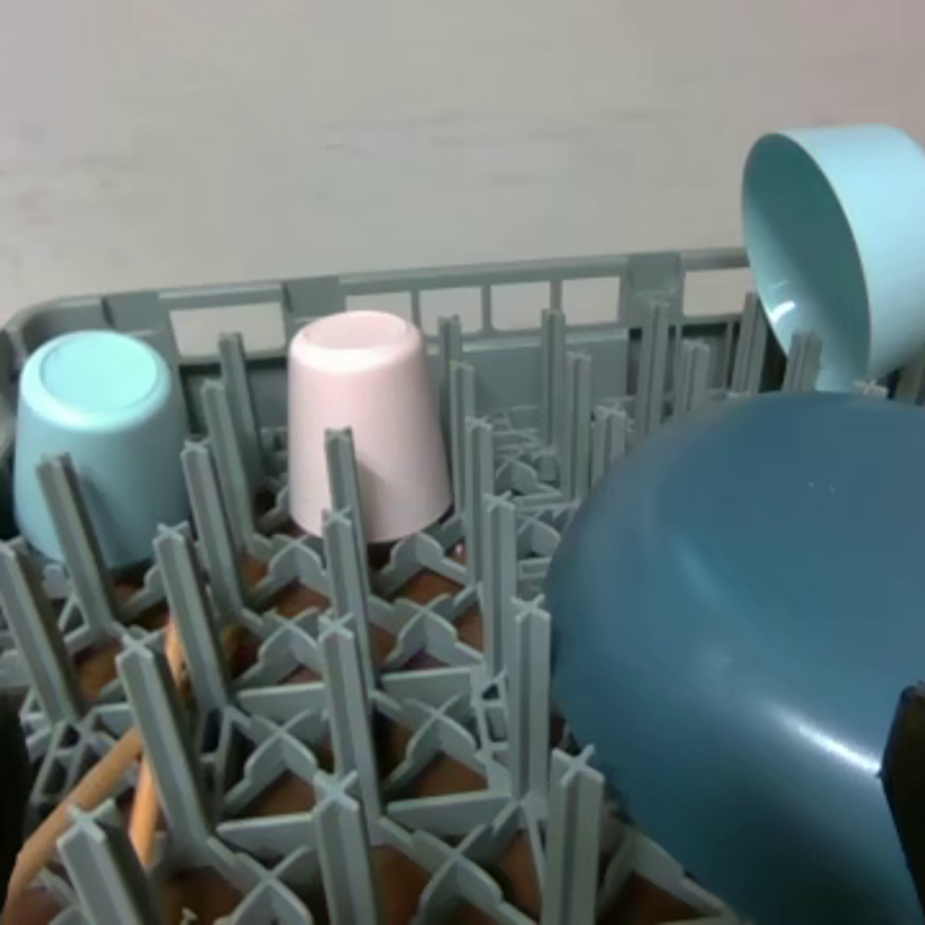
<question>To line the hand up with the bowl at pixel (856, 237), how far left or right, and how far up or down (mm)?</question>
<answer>right by 144 and up by 18</answer>
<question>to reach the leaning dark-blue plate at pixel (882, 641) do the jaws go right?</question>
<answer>yes</answer>
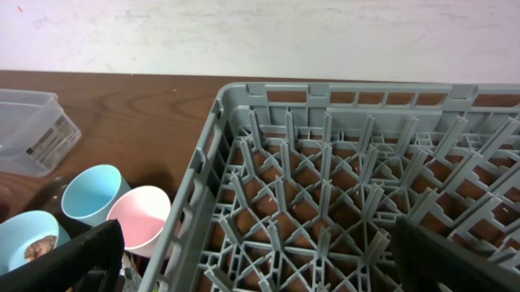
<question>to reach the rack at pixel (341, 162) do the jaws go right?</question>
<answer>yes</answer>
